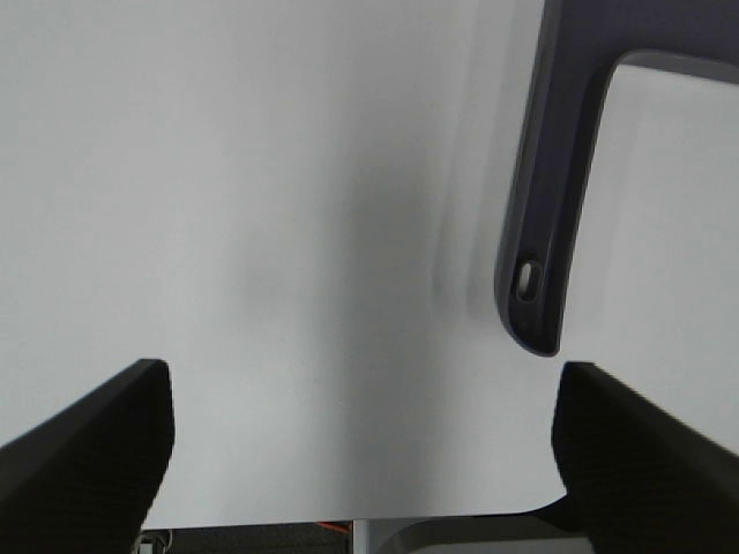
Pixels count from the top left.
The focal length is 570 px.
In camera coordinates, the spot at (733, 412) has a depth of 305 millimetres.
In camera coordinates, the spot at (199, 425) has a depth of 273 millimetres.
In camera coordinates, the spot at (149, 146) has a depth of 258 millimetres.
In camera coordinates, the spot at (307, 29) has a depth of 262 millimetres.
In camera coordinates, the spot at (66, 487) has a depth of 78 millimetres.
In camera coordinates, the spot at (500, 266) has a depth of 274 millimetres.
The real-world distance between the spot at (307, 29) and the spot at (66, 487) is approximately 228 millimetres.
